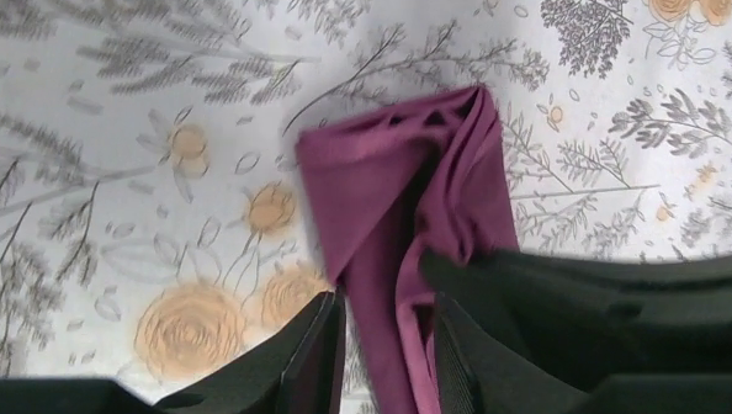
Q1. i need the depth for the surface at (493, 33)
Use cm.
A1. 23.3

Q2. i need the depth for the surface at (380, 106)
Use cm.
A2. 21.7

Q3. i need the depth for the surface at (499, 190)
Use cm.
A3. 22.6

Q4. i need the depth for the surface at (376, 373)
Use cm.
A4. 23.4

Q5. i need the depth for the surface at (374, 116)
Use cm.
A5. 20.7

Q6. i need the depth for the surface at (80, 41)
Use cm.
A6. 17.1

